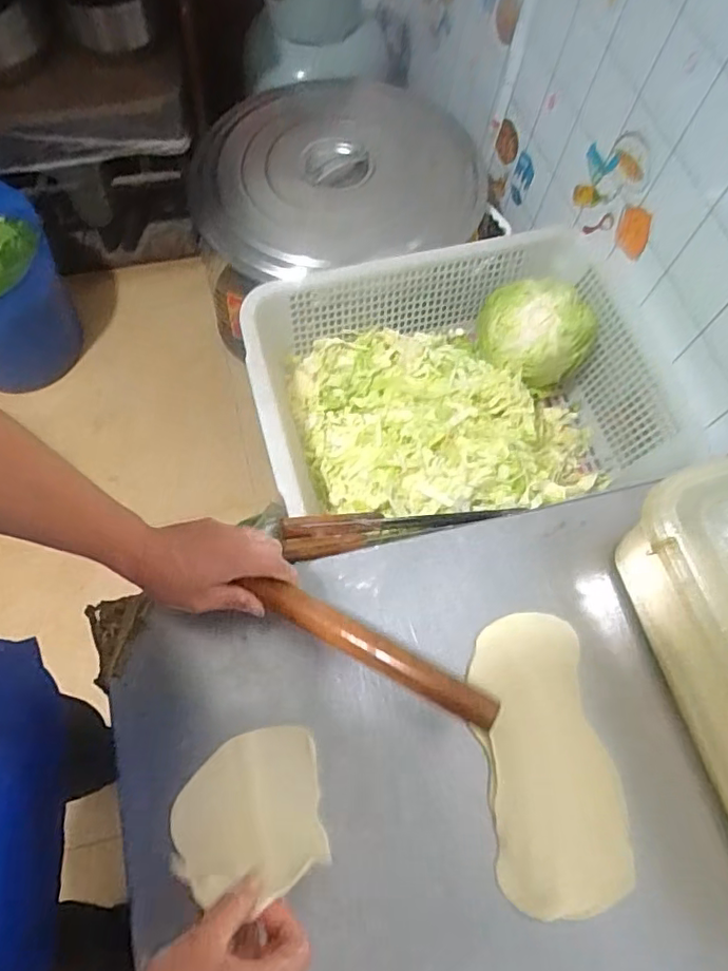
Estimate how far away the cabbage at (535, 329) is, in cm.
88.2
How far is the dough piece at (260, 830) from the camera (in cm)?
48.6
